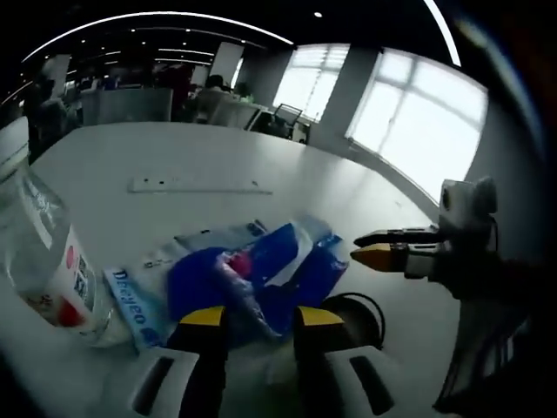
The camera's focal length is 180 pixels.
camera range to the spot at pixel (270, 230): 11 inches.
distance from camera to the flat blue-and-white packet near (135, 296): 6 inches.
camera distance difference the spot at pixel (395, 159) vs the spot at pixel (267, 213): 58 inches.
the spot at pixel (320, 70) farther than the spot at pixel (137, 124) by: 78 inches.
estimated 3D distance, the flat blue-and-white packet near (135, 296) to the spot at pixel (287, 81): 181 inches.
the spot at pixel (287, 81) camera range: 132 inches.
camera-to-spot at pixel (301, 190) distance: 17 inches.
